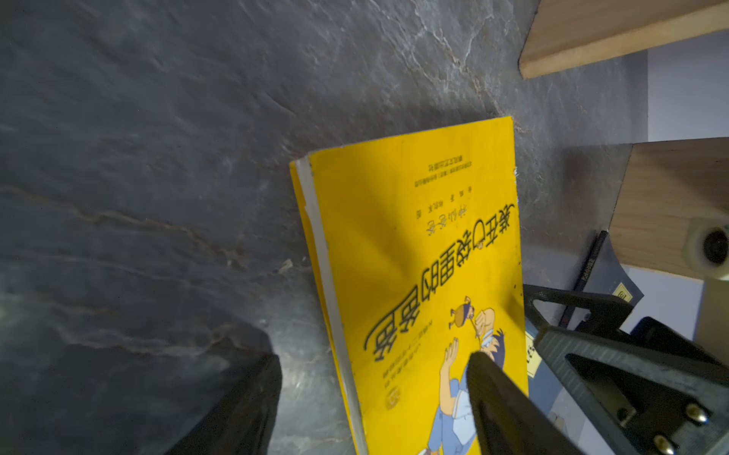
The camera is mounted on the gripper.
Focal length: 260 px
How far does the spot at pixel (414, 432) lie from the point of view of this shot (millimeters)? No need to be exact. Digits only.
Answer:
127
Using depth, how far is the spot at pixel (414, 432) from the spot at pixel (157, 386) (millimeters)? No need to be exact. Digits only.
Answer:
112
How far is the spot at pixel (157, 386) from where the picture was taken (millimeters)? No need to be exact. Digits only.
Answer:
78
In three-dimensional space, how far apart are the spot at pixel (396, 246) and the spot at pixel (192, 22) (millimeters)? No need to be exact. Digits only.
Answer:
92
